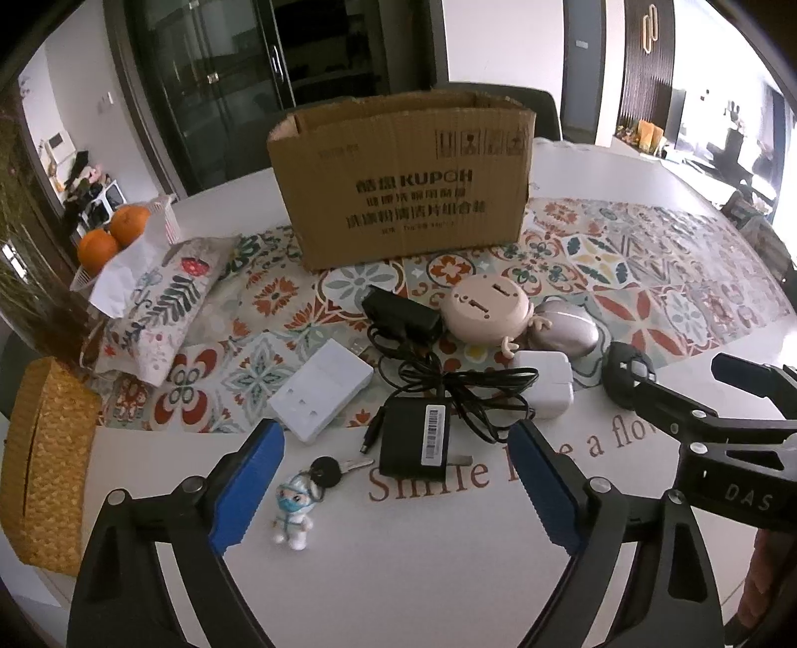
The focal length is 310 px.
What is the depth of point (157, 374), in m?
0.224
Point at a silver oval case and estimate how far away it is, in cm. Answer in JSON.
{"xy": [568, 328], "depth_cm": 21.1}
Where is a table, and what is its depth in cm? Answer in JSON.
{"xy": [448, 572], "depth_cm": 14.9}
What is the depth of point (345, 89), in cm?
125.0
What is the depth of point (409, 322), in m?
0.233
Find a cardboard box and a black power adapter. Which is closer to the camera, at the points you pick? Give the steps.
Cardboard box: at (403, 184), depth ≈ 24.0 cm
Black power adapter: at (416, 440), depth ≈ 17.5 cm
Compare the depths: 17.5 < 24.0
Answer: black power adapter
